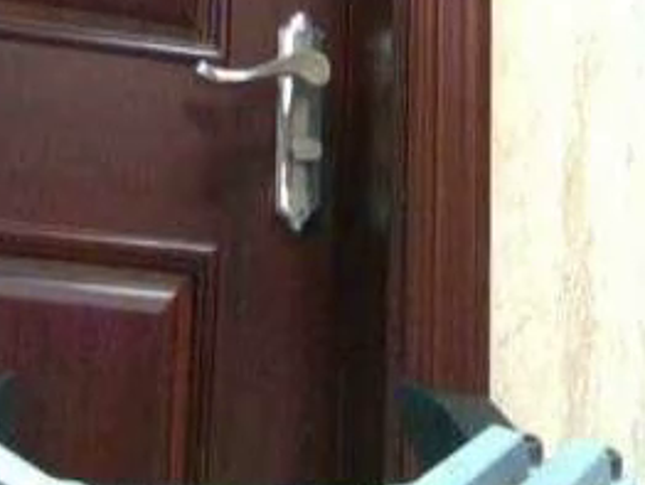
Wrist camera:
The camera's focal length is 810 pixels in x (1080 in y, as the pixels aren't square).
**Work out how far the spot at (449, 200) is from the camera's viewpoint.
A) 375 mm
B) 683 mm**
B)

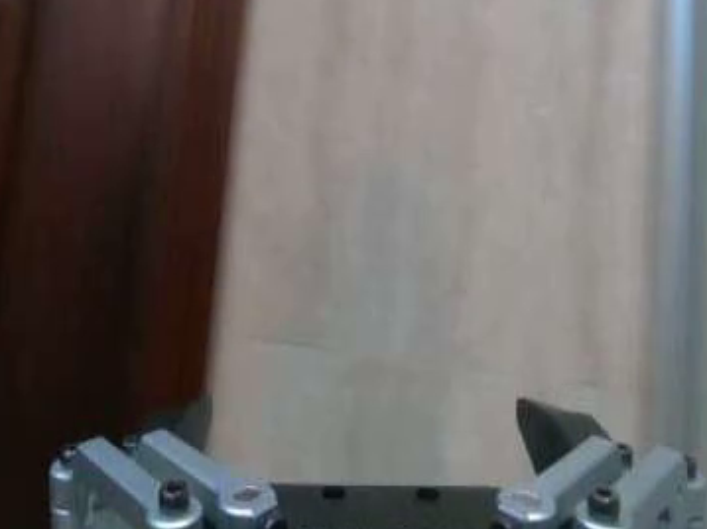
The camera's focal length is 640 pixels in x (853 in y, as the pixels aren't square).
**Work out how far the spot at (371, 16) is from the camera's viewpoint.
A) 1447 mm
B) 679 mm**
B)

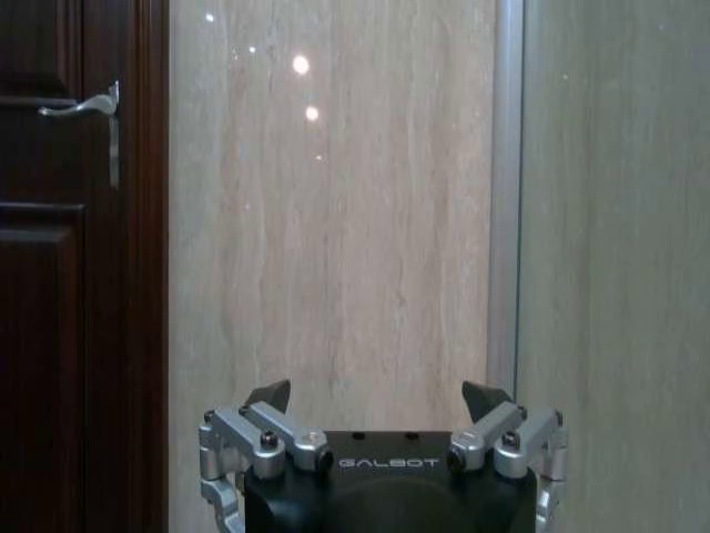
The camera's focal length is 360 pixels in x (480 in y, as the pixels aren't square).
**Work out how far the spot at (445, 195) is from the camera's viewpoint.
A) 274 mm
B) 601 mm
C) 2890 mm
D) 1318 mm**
B)

